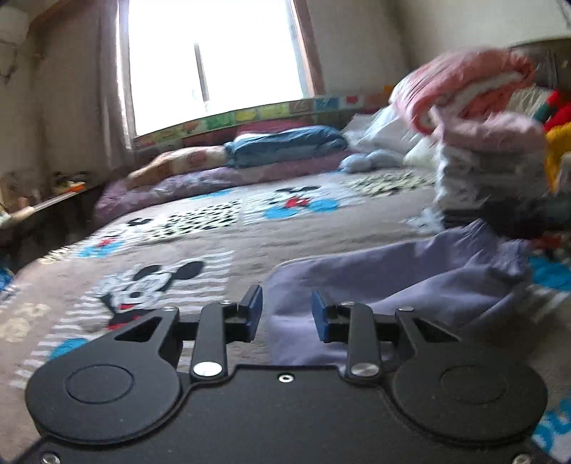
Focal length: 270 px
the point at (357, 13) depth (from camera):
53.4 inches
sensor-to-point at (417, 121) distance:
29.1 inches
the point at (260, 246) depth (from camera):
17.4 inches
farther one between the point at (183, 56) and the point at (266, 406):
the point at (183, 56)
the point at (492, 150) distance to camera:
11.8 inches
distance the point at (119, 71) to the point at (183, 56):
17.7 inches
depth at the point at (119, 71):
47.9 inches
